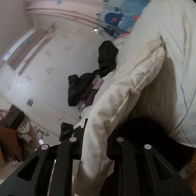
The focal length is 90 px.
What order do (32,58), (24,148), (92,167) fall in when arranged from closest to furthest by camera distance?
(92,167), (24,148), (32,58)

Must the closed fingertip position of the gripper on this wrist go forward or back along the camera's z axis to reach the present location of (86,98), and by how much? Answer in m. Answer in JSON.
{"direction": "forward", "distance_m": 0.718}

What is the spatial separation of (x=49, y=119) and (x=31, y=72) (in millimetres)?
772

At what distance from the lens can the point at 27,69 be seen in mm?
1096

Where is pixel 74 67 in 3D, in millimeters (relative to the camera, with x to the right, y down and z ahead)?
(-355, -451, 1305)

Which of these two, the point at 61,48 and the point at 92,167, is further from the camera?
the point at 61,48

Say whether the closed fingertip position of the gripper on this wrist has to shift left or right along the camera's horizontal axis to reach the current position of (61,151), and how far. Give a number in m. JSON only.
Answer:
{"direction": "left", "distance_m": 0.027}

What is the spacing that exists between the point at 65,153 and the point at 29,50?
5.748 ft

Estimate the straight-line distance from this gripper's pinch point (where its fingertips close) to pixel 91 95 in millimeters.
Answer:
727

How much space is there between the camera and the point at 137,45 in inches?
24.21

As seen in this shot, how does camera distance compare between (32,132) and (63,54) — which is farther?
(63,54)

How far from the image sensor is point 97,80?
0.91 meters

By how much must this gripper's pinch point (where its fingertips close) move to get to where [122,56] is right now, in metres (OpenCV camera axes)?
(0.278, -0.497, 0.795)

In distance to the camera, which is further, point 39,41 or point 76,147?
point 39,41

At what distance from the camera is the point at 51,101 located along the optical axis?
1100mm

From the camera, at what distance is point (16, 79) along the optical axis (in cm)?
100.6

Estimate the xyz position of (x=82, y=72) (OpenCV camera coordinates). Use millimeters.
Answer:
(-230, -381, 1324)

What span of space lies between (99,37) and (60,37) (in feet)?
2.41

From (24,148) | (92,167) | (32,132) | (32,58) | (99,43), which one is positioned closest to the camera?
(92,167)

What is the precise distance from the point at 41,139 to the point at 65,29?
1.88 metres

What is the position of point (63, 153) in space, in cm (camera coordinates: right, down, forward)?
(-2.9, 4.6, 6.4)

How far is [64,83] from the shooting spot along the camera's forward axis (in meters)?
1.21

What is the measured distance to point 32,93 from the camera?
1049 millimetres

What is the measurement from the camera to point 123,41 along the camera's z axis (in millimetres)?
991

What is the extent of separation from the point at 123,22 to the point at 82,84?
0.94 metres

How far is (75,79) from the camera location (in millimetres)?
861

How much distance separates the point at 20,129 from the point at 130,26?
6.015 ft
